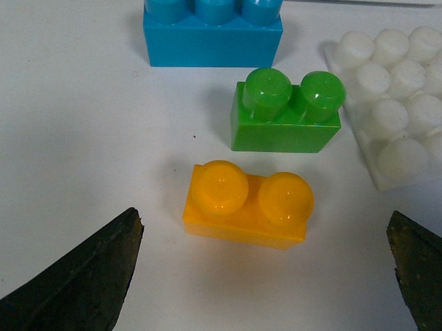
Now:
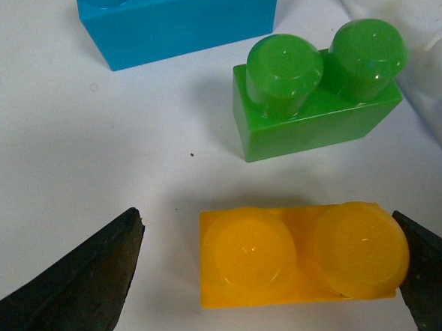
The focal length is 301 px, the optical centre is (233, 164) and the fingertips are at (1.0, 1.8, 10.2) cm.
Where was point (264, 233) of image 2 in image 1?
[232, 174]
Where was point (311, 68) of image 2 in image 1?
[283, 92]
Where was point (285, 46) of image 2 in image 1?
[270, 76]
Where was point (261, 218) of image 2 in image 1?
[232, 167]
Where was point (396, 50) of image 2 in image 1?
[338, 94]
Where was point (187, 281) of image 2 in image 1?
[173, 218]
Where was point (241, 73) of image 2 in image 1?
[240, 87]
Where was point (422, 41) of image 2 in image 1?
[370, 97]
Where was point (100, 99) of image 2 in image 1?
[137, 83]
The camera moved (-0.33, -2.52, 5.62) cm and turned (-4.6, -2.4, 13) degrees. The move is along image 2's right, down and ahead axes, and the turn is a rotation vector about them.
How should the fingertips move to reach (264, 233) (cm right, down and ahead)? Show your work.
In image 1: (232, 174)
Lens distortion: small
With the camera's turn undone = (232, 174) rotated by (4.6, 2.4, -13) degrees = (244, 149)
Parallax in y = 149 − 233 = -84 px
Pixels from centre = 149 − 164 = -15 px
Depth = (focal length × move down − pixels from centre × move ahead) / parallax = (301 × (-2.52) − (-15) × 5.62) / (-84) = (-758.52 − (-84.3)) / (-84) = -674.22 / (-84) = 8.0 cm
Right of the camera = (x − centre x) × depth / focal length = (264 − 233) × 8.0 / 301 = 0.8 cm
Down from the camera = (y − centre y) × depth / focal length = (233 − 164) × 8.0 / 301 = 1.8 cm
From the fingertips = (right, down, depth) − fingertips = (0.8, 1.8, 8.0) − (1.0, 1.8, 10.2) = (-0.2, 0.0, -2.2) cm
Between the fingers? maybe
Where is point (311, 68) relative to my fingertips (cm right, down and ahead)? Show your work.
In image 1: (283, 92)
Lens distortion: small
With the camera's turn undone = (283, 92) rotated by (4.6, 2.4, -13) degrees = (276, 54)
Parallax in x = 276 − 311 = -35 px
Pixels from centre = 276 − 233 = 43 px
Depth = (focal length × move right − pixels from centre × move ahead) / parallax = (301 × (-0.33) − 43 × 5.62) / (-35) = (-99.33 − 241.66) / (-35) = -340.99 / (-35) = 9.7 cm
Right of the camera = (x − centre x) × depth / focal length = (311 − 233) × 9.7 / 301 = 2.5 cm
Down from the camera = (y − centre y) × depth / focal length = (68 − 164) × 9.7 / 301 = -3.1 cm
From the fingertips = (right, down, depth) − fingertips = (2.5, -3.1, 9.7) − (1.0, 1.8, 10.2) = (1.5, -4.9, -0.5) cm
Between the fingers? no
